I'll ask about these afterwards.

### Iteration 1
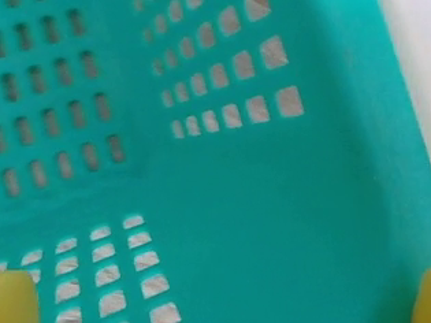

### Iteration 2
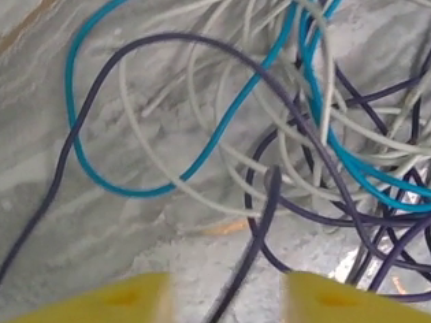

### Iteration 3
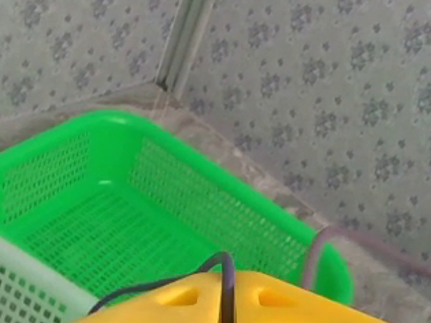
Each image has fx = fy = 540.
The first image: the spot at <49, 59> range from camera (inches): 8
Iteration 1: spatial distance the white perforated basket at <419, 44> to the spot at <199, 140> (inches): 4
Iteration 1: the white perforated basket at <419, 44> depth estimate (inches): 8
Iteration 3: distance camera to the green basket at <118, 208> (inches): 27
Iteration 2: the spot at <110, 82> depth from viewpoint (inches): 6
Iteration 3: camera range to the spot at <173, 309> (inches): 3
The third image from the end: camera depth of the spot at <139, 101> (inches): 8
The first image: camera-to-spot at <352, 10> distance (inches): 4
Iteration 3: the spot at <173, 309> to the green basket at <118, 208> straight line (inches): 25
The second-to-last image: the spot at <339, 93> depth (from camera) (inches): 6
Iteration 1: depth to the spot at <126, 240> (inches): 7
